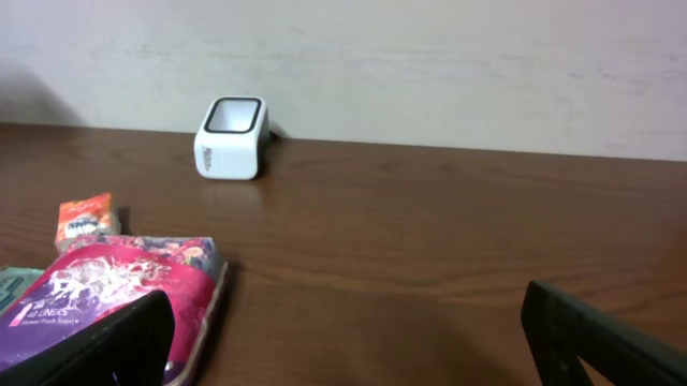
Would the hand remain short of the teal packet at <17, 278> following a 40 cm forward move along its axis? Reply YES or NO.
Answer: NO
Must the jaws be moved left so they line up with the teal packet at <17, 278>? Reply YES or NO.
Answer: YES
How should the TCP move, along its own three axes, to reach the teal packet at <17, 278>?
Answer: 26.3 cm to the left, 11.0 cm down, 15.2 cm forward
